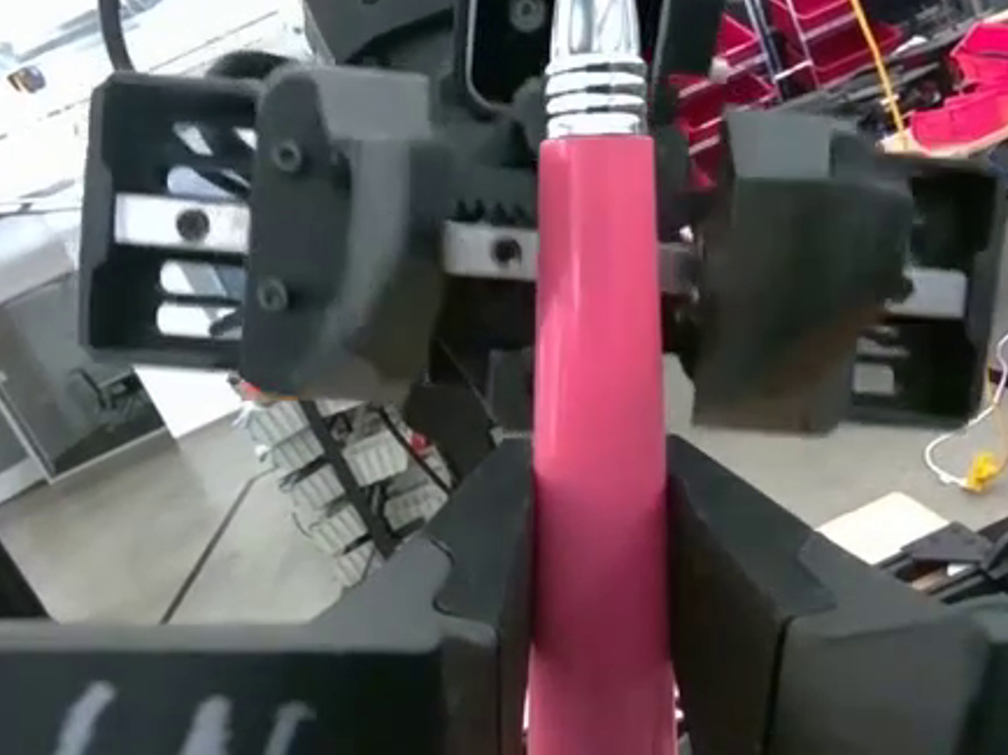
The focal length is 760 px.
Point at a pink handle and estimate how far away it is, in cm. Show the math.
Position in the image: (599, 672)
Endpoints: (536, 445), (664, 445)
Span in the image = 664 - 536 = 128 px
Physical span ≈ 1.5 cm
Depth = focal length · physical span / span in the image = 760 · 1.5 / 128 = 8.9 cm
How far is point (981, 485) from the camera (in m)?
2.126
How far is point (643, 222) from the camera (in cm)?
9.2
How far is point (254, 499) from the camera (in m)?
4.741
